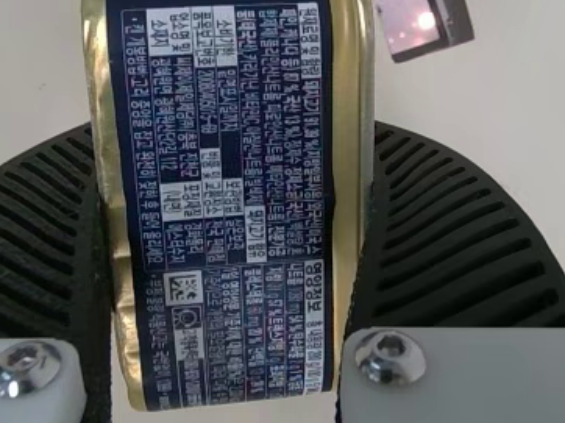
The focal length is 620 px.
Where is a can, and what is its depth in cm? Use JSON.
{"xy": [230, 71], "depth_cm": 9.7}
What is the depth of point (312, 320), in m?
0.11
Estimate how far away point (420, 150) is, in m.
0.11
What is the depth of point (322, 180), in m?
0.10
